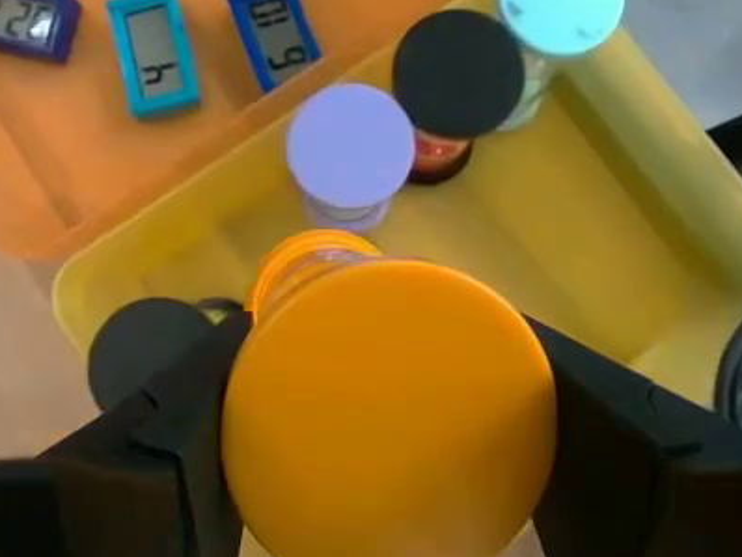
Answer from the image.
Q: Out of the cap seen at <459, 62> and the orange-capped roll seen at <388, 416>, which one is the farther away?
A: cap
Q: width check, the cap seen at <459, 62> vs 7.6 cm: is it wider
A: no
